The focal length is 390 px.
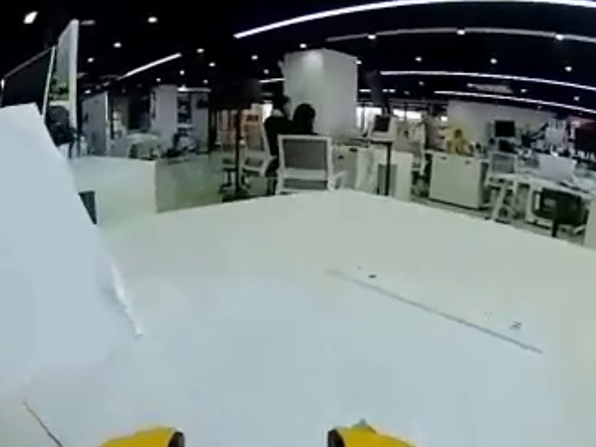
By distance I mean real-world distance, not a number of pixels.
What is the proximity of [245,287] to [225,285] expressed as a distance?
0.081 ft

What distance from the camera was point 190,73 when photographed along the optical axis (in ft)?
15.610

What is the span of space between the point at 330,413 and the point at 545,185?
3308mm

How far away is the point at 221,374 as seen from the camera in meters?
0.278

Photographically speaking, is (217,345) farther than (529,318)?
No

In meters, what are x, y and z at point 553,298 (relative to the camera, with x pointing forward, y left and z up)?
(0.449, -0.367, -0.094)

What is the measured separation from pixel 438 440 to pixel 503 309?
260 millimetres

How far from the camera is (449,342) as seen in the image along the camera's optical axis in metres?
0.340

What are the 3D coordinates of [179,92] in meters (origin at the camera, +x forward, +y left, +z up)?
(4.679, 1.519, 1.770)

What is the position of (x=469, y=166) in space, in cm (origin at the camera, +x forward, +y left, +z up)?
(478.3, -232.8, 79.7)

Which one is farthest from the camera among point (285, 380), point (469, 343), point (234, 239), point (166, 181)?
point (166, 181)

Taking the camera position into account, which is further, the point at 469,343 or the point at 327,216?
the point at 327,216

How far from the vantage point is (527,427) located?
0.216 m

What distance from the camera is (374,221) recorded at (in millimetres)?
811

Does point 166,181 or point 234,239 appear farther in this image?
point 166,181

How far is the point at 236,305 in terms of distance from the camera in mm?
400

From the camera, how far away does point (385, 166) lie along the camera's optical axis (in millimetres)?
3779

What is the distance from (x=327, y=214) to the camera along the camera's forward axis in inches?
33.54

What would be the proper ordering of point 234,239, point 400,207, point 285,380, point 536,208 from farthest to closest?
point 536,208, point 400,207, point 234,239, point 285,380

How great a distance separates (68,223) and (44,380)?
167 mm

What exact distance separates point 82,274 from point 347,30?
17.984ft

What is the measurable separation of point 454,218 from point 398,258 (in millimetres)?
419

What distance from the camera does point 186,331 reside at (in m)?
0.338
